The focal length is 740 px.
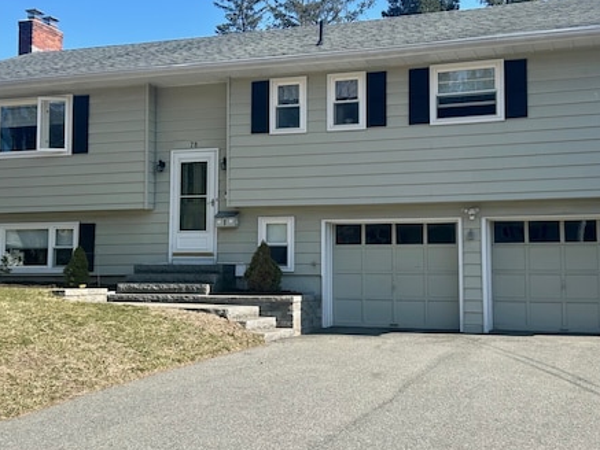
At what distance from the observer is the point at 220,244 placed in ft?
48.3

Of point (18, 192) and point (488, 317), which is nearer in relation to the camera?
point (488, 317)

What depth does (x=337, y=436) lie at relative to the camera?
18.9 ft

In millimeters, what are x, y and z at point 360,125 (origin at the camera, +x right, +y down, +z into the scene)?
(1111, -1832, 13619)

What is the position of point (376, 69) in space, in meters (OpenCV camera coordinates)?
(1.41, -2.86, 13.57)

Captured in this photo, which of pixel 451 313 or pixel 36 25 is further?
pixel 36 25

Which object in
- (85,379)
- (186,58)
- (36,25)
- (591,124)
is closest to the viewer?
(85,379)

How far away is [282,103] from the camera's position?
46.5 feet

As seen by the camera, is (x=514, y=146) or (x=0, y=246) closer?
(x=514, y=146)

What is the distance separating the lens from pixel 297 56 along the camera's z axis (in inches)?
527

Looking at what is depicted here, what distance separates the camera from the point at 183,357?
932cm

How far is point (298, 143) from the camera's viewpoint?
13893 millimetres

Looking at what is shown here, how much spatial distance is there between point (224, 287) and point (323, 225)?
86.9 inches

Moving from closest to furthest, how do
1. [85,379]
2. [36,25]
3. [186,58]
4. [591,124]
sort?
[85,379] → [591,124] → [186,58] → [36,25]

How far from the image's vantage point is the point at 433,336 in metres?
12.2

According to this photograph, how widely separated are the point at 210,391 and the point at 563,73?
849 centimetres

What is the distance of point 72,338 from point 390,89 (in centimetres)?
739

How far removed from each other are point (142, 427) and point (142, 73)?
378 inches

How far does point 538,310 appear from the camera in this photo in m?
13.1

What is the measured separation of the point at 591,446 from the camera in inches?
217

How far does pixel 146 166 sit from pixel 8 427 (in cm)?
908

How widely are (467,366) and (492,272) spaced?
15.7ft

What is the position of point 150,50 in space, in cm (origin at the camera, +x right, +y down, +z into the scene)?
(-343, -401, 1693)
